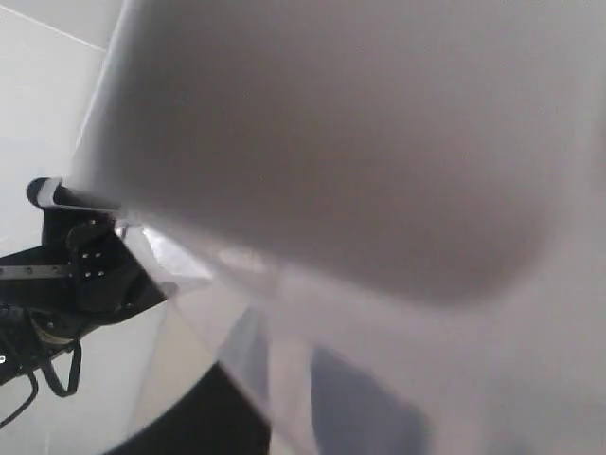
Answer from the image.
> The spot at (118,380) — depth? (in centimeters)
The depth is 86.7cm.
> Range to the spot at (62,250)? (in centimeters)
I'd estimate 30.7cm.
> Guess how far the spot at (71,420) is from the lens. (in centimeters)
Close to 83.3cm.
